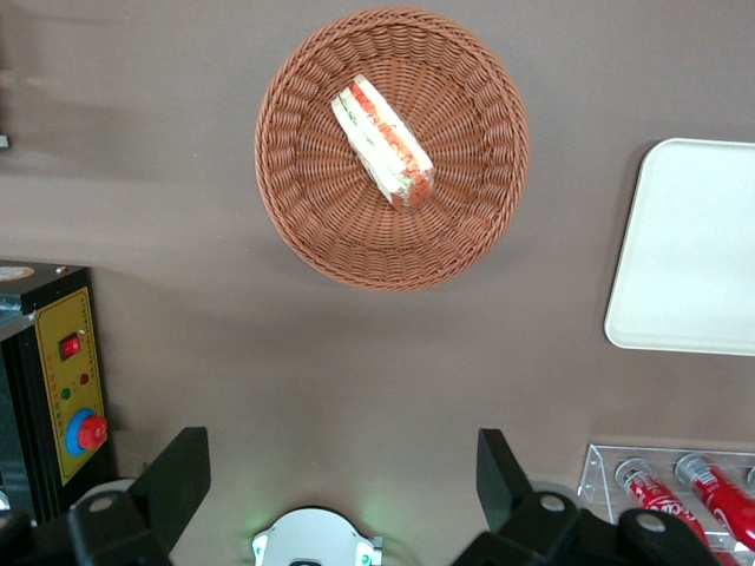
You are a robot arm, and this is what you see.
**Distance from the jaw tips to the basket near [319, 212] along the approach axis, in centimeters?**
40.4

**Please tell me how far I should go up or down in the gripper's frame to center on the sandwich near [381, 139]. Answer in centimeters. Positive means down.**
-14.8

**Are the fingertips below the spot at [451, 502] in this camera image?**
no

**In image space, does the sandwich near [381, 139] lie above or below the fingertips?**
above

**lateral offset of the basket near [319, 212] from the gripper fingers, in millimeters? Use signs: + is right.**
-59

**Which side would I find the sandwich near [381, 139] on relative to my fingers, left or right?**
right

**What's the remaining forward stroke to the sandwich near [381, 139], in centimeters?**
30.6

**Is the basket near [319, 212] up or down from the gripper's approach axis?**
up

